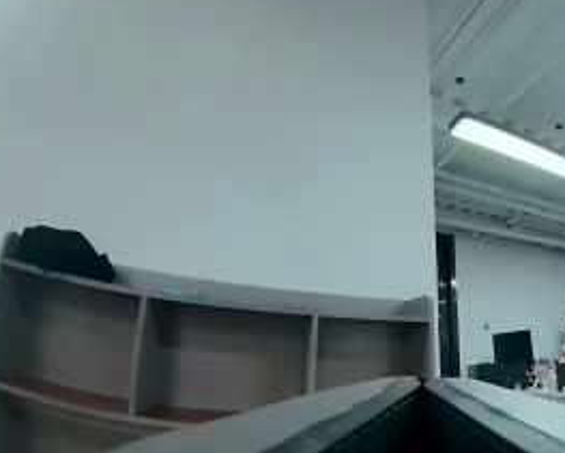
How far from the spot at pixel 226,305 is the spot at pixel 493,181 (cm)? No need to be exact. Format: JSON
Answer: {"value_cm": 307}
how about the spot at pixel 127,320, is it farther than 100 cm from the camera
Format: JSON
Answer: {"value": false}
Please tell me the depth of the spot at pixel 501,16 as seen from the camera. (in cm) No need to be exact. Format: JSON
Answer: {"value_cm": 128}
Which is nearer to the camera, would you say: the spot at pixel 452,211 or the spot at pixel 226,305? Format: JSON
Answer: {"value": "spot at pixel 226,305"}
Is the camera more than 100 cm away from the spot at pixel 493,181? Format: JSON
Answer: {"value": true}
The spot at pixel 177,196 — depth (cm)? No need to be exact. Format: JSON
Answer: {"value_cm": 80}
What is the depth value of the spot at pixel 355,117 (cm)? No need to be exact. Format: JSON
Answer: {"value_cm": 94}
